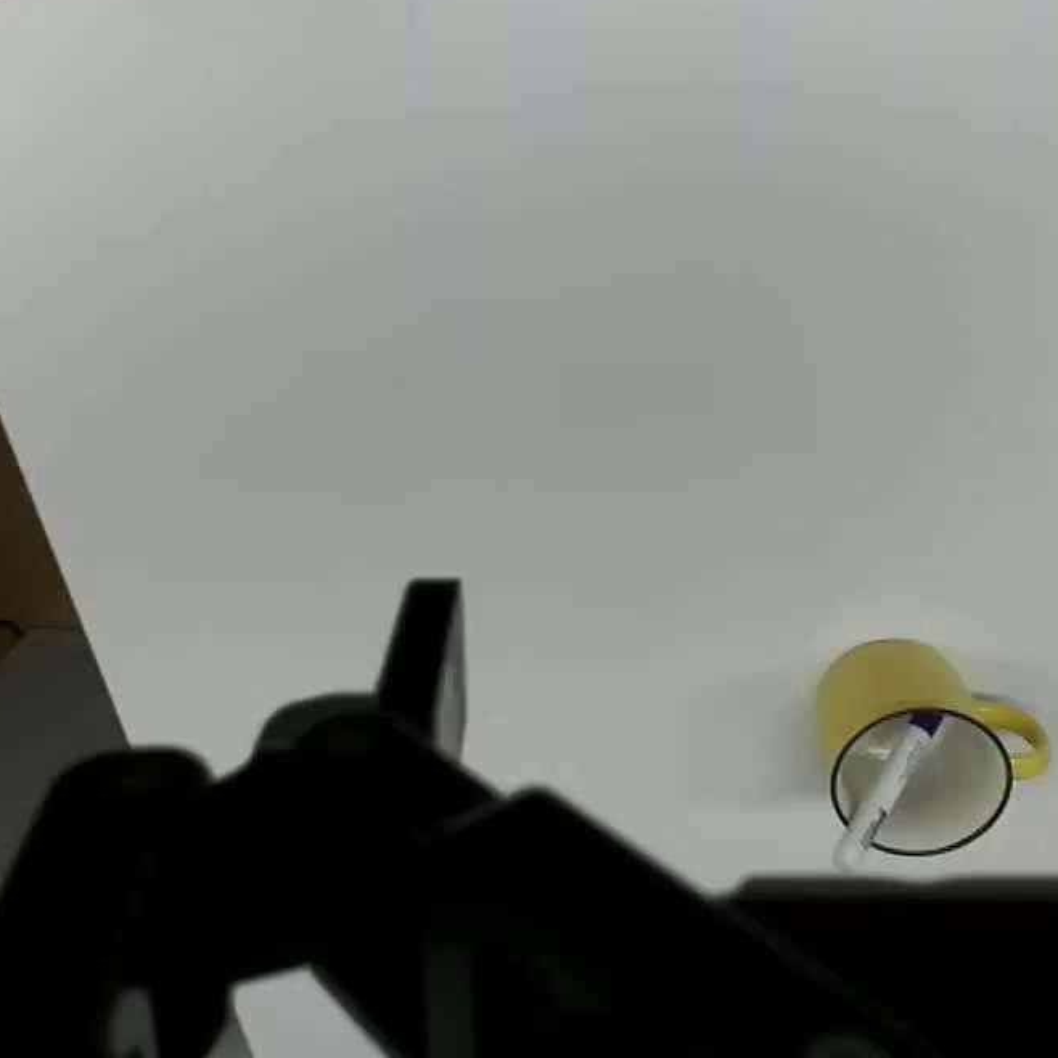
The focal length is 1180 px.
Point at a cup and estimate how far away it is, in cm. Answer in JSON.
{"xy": [891, 690], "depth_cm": 64.1}
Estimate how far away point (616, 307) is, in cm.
62.2
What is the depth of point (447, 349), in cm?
63.5
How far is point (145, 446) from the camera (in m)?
0.663
